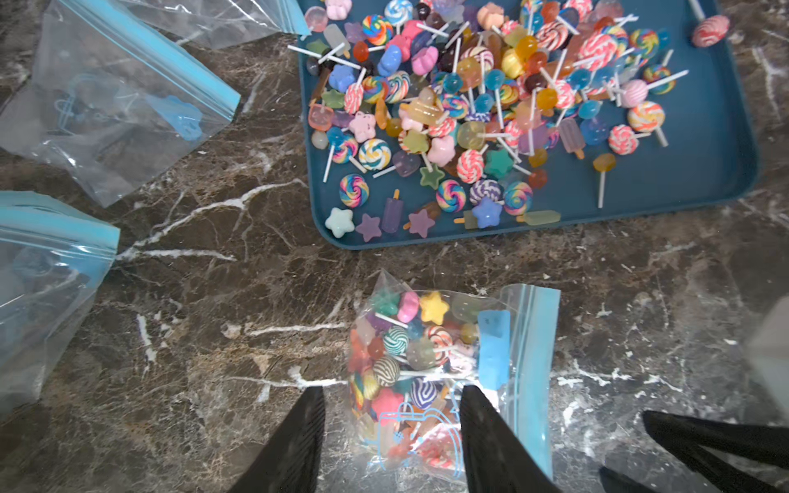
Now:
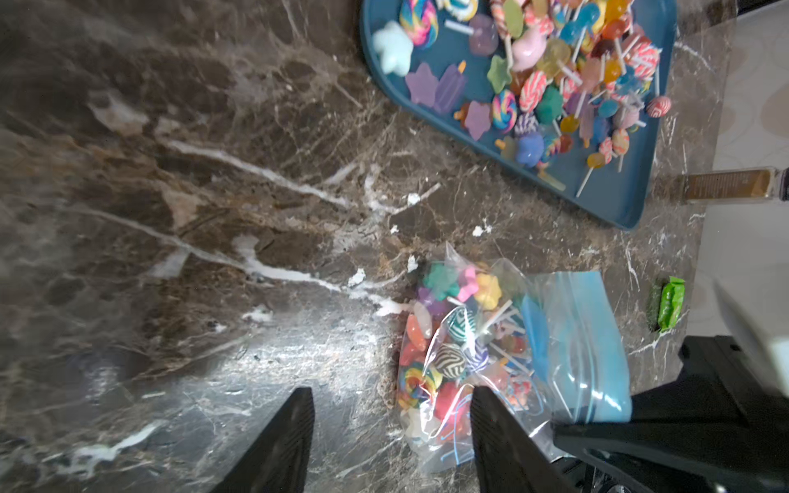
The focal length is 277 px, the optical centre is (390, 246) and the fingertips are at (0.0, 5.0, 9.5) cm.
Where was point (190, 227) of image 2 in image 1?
[267, 371]
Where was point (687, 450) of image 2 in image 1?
out of view
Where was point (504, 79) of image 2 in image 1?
[436, 177]
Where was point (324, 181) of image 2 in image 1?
[327, 317]
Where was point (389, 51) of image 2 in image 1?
[334, 226]
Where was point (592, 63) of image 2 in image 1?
[527, 103]
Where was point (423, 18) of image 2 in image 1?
[354, 189]
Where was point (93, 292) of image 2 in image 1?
[238, 416]
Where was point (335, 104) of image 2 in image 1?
[321, 269]
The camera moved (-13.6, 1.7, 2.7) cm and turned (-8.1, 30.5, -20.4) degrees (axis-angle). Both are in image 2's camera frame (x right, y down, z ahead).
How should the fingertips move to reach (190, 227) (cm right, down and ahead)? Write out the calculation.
In image 1: (267, 371)
Lens distortion: small
With the camera's turn undone = (267, 371) rotated by (8.1, -30.5, 20.4) degrees = (-39, 274)
Disparity in x = -39 - 190 = -229 px
Pixels from centre = -39 - 390 = -429 px
Depth = (focal length * move right - pixels from centre * move ahead) / disparity = (277 * (-13.6) - (-429) * 2.7) / (-229) = (-3767.2 - (-1158.3)) / (-229) = -2608.9 / (-229) = 11.4 cm
Right of the camera = (x - centre x) * depth / focal length = (190 - 390) * 11.4 / 277 = -8.2 cm
Down from the camera = (y - centre y) * depth / focal length = (227 - 246) * 11.4 / 277 = -0.8 cm
Offset = (right, down, depth) - fingertips = (-8.2, -0.8, 11.4) - (0.0, 5.0, 9.5) = (-8.2, -5.8, 1.9) cm
Between the fingers? no
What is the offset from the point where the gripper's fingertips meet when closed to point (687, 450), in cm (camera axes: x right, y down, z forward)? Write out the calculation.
In image 1: out of view, so can't triangulate
Depth by eye ~ 12.6 cm
Right of the camera ~ 13.6 cm
Down from the camera ~ 8.7 cm
Offset = (right, down, depth) - fingertips = (13.6, 8.7, 12.6) - (0.0, 5.0, 9.5) = (13.6, 3.7, 3.1) cm
Between the fingers? no
